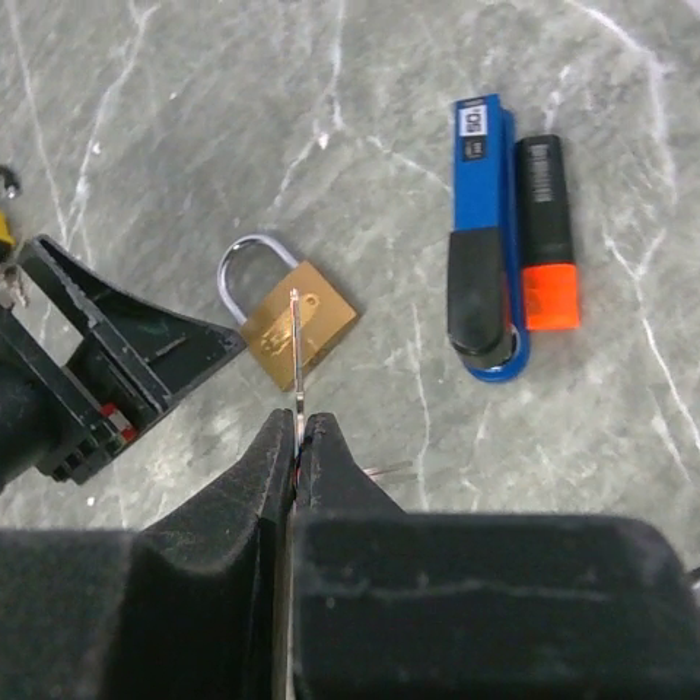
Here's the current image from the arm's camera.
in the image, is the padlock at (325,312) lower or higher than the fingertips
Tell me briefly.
In the image, the padlock at (325,312) appears higher than the fingertips.

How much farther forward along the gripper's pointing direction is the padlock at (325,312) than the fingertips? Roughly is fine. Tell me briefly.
Around 18 cm forward.

